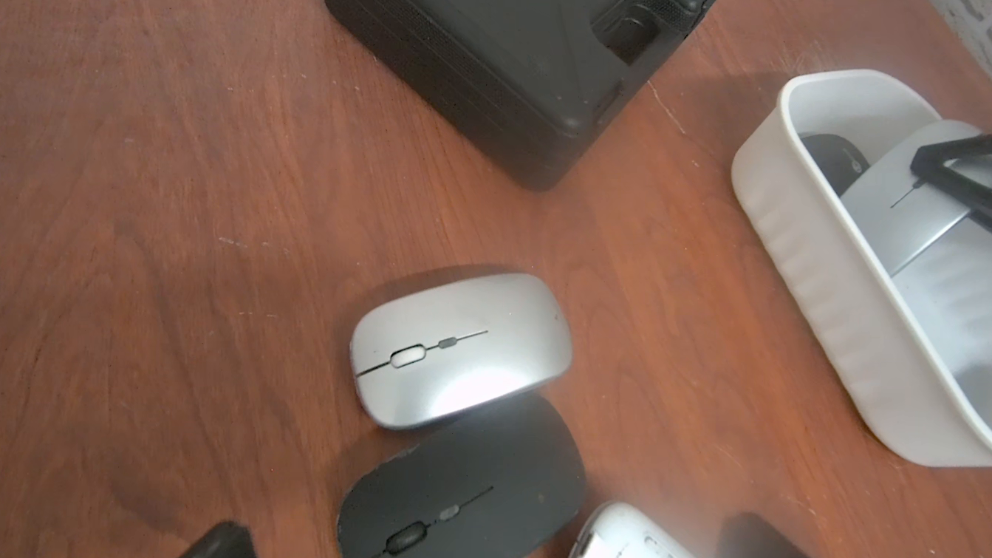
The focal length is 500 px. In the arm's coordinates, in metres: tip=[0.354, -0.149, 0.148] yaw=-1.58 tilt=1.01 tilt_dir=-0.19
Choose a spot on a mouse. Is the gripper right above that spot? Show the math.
Mouse: pixel (461, 344)
Going straight down, the gripper lands at: (410, 540)
Error right in the image ≈ 0.017 m
Error up in the image ≈ 0.074 m
Image right, in the arm's axes = (cos(yaw), sin(yaw)) = (cos(-1.58), sin(-1.58)) = (-0.009, -1.000)
Image up, in the arm's axes = (-sin(yaw), cos(yaw)) = (1.000, -0.009)
Move = error right × image right + error up × image up = 0.017 × (-0.009, -1.000) + 0.074 × (1.000, -0.009) = (0.074, -0.018) m
New position = tip + move = (0.354, -0.149) + (0.074, -0.018) = (0.428, -0.167) m
Length of the move = √(0.074² + (-0.018)²) = 0.076 m
Lined up (within 0.02 m)? 0.076 ≥ 0.02, so no
